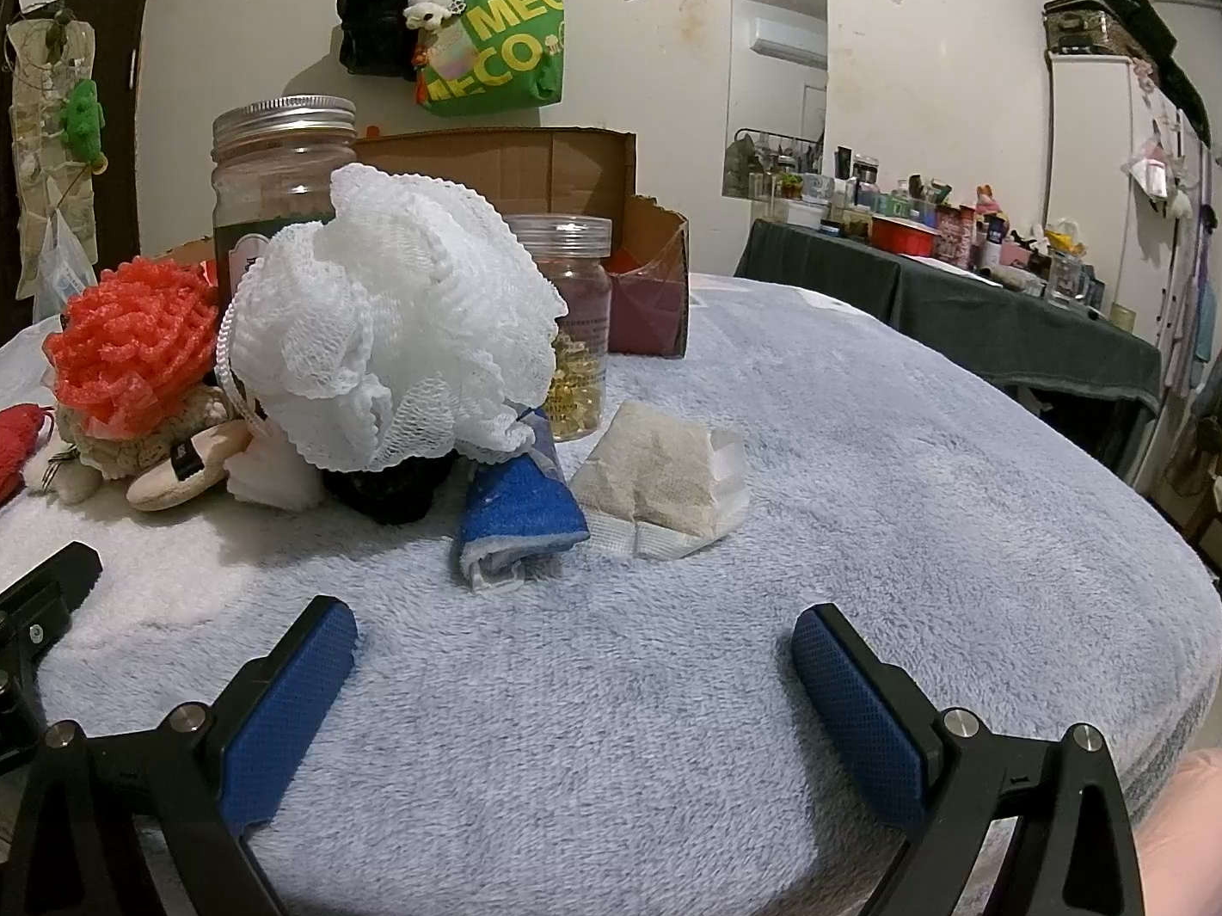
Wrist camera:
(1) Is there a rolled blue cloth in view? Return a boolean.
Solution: True
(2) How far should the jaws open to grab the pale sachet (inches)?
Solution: 1.9 in
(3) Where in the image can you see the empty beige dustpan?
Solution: Not in the image
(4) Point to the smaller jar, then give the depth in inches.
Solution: [572, 329], 6.9 in
